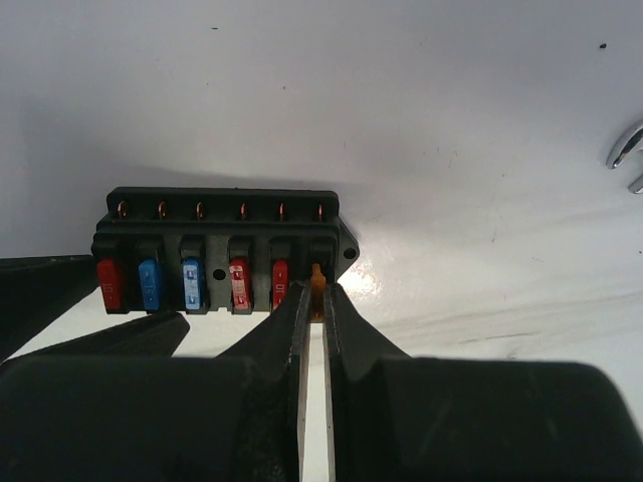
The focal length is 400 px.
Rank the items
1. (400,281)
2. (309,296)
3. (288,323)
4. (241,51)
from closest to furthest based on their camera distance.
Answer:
(288,323)
(309,296)
(241,51)
(400,281)

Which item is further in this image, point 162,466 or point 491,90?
point 491,90

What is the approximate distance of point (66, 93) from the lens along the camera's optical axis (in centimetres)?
14.8

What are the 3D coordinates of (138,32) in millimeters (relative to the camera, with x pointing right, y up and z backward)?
(-67, 76, -140)

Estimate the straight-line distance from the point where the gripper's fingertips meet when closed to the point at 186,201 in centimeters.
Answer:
6.1

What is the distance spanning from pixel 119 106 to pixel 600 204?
21.2 centimetres

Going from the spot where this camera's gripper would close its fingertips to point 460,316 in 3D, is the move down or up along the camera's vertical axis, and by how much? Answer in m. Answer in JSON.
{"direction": "down", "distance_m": 0.020}

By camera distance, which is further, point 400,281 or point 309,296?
point 400,281

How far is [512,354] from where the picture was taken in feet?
0.715

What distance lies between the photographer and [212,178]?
16.5cm

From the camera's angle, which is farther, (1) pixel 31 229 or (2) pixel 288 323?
(1) pixel 31 229

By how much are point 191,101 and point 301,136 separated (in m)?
0.044

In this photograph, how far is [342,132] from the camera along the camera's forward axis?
0.160 metres

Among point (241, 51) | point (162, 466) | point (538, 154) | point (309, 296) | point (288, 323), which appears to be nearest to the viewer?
point (162, 466)

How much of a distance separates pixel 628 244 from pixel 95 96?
0.246 meters

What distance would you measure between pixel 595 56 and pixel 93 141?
0.200 metres

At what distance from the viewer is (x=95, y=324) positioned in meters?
0.193

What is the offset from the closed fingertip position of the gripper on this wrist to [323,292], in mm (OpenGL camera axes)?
(5, 0, 4)

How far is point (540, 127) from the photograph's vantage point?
163mm

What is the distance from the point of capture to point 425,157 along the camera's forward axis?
0.546 ft

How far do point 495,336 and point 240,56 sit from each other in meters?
0.184

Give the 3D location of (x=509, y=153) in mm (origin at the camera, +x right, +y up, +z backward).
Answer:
(79, 39, -168)

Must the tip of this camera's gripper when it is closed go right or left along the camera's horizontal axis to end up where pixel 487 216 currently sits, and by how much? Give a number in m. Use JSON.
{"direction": "right", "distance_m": 0.080}

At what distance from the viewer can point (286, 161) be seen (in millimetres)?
164

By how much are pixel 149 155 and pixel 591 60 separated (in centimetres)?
17.9

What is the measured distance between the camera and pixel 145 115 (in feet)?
0.502

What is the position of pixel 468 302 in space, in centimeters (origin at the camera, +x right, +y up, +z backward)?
(7.3, -3.0, -20.1)
